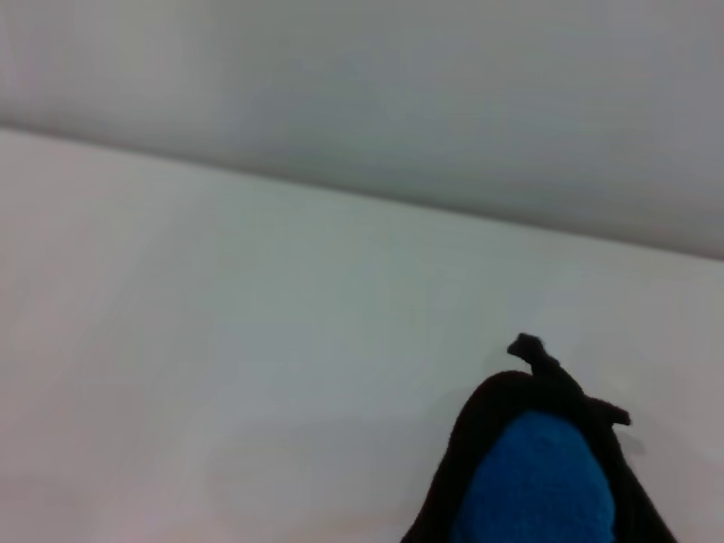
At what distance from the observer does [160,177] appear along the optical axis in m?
0.387

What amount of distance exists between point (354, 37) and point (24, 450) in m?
0.210

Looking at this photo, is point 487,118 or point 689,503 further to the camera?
point 487,118

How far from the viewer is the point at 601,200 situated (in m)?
0.300

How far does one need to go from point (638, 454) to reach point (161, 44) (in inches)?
10.86

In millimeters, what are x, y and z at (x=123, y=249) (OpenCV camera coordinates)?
(-124, -12, 347)

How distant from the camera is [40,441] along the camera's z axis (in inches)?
10.66

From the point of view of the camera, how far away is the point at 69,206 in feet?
1.259

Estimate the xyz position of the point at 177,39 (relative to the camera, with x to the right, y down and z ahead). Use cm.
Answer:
(-9.1, -11.0, 32.5)

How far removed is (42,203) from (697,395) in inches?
13.62

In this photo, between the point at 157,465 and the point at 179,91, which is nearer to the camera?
the point at 157,465

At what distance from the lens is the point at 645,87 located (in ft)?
0.816

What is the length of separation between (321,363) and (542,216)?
0.424 feet

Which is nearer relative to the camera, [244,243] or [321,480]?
[321,480]

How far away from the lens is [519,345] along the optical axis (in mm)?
257

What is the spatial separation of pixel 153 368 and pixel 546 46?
200 millimetres

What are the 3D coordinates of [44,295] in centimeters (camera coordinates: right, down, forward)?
(-15.7, 1.1, 33.3)

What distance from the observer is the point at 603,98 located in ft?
0.850

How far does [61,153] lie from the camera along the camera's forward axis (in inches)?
16.87

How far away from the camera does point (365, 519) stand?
221 mm

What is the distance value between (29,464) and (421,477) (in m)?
0.151
